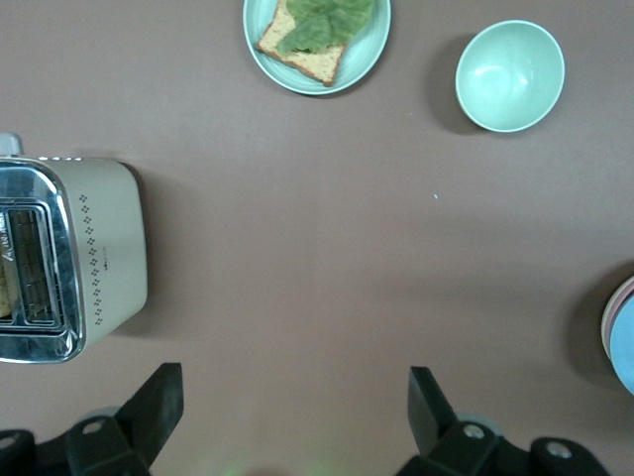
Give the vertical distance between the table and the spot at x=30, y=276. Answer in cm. 16.3 centimeters
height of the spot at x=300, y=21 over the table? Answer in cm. 3.0 centimeters
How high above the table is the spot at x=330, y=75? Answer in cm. 2.4 centimeters
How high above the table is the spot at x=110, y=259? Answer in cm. 11.0 centimeters
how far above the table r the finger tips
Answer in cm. 43.7 centimeters
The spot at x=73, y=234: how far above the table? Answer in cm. 17.0 centimeters
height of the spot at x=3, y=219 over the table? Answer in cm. 17.4 centimeters
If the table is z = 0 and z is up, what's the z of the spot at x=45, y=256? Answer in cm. 17.5 centimeters
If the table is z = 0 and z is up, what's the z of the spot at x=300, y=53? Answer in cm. 2.7 centimeters
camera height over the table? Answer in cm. 58.4 centimeters
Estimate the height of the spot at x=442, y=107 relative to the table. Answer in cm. 0.0 centimeters
